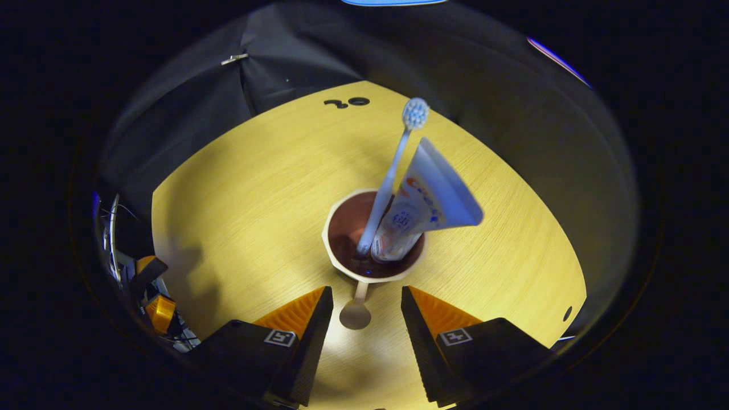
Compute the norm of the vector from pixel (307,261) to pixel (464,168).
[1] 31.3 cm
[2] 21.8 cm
[1]
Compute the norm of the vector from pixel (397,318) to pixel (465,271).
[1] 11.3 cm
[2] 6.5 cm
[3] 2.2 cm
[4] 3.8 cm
[1]
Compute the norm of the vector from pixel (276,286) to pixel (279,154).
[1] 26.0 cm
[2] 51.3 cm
[1]
